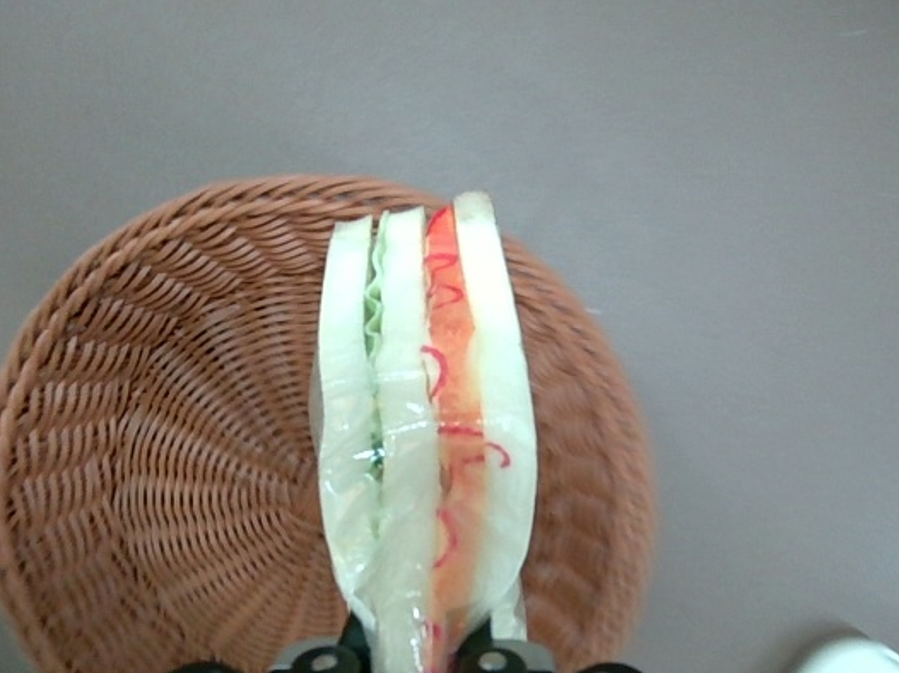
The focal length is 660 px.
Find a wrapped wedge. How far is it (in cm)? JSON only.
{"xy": [424, 475], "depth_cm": 13.2}
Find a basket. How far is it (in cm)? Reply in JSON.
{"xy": [149, 475], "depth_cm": 32.6}
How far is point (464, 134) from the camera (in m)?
0.32
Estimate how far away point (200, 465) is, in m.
0.33
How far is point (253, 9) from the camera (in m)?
0.31
